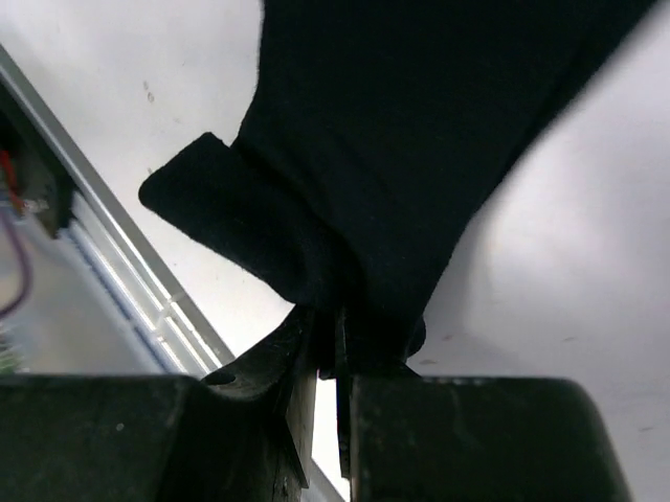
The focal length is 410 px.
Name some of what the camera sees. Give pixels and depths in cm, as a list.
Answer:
- black sock [419,137]: 11.1 cm

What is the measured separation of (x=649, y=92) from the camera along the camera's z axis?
0.082m

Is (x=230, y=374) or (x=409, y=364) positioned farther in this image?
(x=409, y=364)

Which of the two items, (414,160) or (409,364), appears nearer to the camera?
(414,160)

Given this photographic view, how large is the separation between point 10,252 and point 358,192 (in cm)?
44.1

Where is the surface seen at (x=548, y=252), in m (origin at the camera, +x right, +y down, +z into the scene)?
(0.052, 0.001, 0.105)

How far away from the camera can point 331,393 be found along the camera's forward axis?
34 mm

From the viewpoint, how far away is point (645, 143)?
0.085 metres

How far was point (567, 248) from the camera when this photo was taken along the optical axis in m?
0.102

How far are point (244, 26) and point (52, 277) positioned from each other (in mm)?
331

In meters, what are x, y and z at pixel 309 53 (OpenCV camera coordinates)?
(-0.010, -0.058, 0.121)

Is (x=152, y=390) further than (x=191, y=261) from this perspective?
No

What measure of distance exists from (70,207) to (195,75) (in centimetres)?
18.3

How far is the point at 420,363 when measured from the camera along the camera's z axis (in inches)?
5.73

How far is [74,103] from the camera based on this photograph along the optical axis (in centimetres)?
22.9

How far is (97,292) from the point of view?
305 millimetres

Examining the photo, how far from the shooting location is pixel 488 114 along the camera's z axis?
3.86 inches
